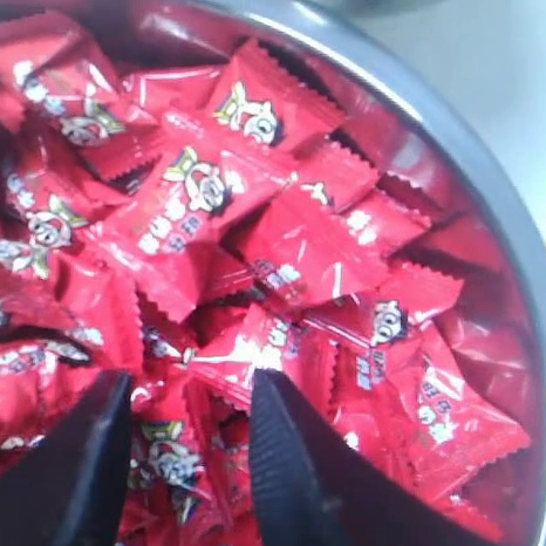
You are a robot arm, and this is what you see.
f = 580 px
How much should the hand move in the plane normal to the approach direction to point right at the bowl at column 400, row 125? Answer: right 45 millimetres / up 54 millimetres
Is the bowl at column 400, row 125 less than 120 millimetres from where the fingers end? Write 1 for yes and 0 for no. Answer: 1
